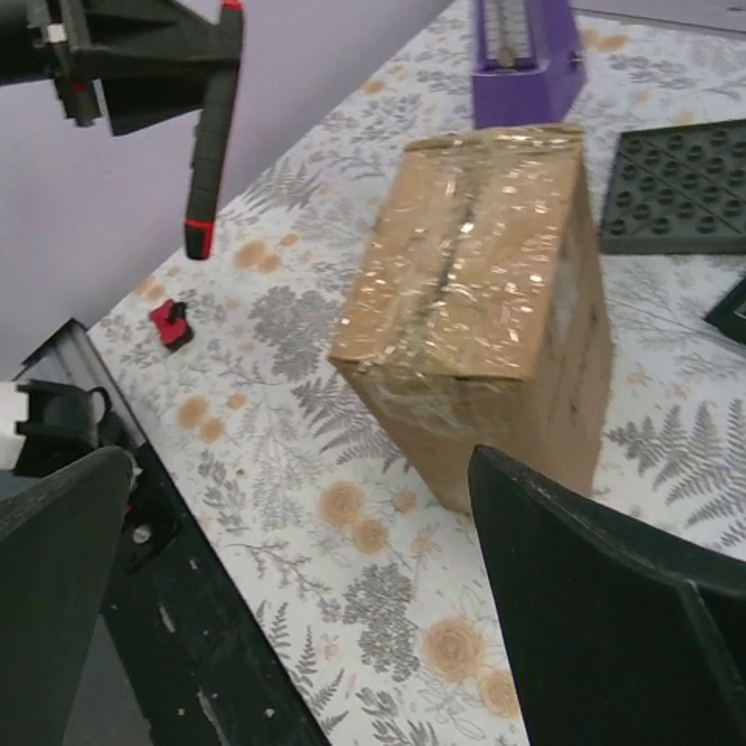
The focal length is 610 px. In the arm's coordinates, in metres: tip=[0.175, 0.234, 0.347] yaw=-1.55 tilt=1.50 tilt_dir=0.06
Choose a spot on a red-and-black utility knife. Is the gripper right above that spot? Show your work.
Red-and-black utility knife: at (221, 86)
Going straight down, the gripper lands at: (531, 680)
Gap right in the picture ~ -0.058 m
Gap up in the picture ~ 0.247 m
Picture right, in the arm's axes = (cos(yaw), sin(yaw)) = (cos(-1.55), sin(-1.55)) = (0.021, -1.000)
Picture up, in the arm's axes = (-sin(yaw), cos(yaw)) = (1.000, 0.021)
Move = gap right * picture right + gap up * picture up = -0.058 * (0.021, -1.000) + 0.247 * (1.000, 0.021) = (0.246, 0.063) m
Target = tip + move = (0.175, 0.234) + (0.246, 0.063) = (0.421, 0.297) m
Distance to move = sqrt(0.246**2 + 0.063**2) = 0.254 m
Lined up (within 0.02 m)? 0.254 >= 0.02, so no
